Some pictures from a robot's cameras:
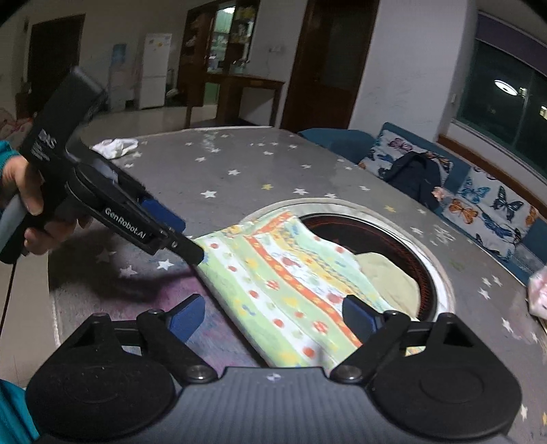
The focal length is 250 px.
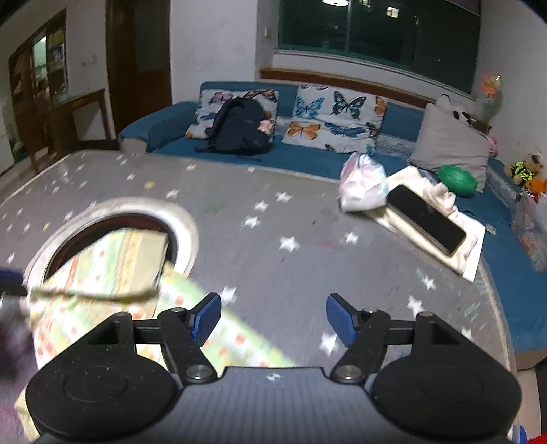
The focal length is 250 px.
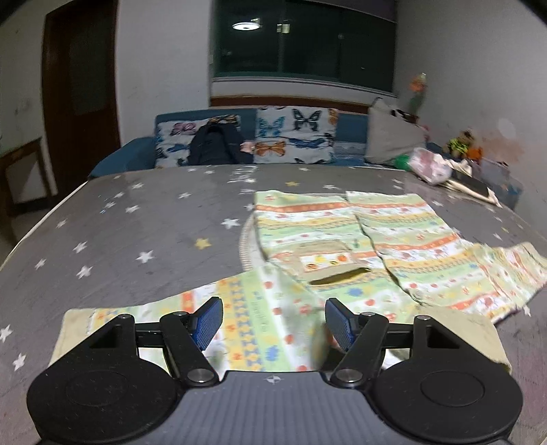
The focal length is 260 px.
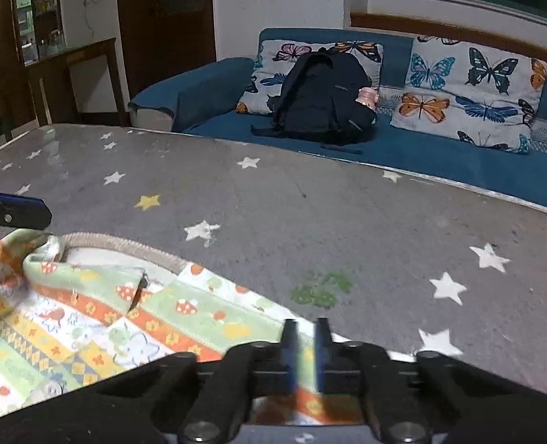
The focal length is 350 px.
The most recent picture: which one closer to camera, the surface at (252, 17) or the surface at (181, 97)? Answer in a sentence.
The nearer one is the surface at (181, 97).
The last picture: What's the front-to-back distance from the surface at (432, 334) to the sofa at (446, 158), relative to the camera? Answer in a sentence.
The sofa at (446, 158) is 92.7 centimetres farther back.
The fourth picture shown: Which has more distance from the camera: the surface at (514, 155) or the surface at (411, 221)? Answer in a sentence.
My answer is the surface at (514, 155).
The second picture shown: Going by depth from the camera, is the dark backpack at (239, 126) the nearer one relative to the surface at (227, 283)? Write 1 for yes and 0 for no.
0
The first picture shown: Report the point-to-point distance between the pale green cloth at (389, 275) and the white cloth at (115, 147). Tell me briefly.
About 55.4 centimetres.
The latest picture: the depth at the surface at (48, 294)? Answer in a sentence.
Its depth is about 20.0 centimetres.
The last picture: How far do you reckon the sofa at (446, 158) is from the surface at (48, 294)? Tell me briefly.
Best guess: 119.4 centimetres.
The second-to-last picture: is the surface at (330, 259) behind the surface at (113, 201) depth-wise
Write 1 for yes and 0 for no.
0
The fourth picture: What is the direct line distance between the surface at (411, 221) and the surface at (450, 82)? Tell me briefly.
Approximately 132.0 centimetres.
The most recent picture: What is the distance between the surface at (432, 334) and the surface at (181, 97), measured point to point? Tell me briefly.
Roughly 132.1 centimetres.
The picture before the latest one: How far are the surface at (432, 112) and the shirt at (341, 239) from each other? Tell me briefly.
Just about 250.9 centimetres.
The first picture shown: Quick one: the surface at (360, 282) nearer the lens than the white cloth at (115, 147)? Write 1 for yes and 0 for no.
1
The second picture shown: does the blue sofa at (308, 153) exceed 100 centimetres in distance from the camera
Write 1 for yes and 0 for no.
1
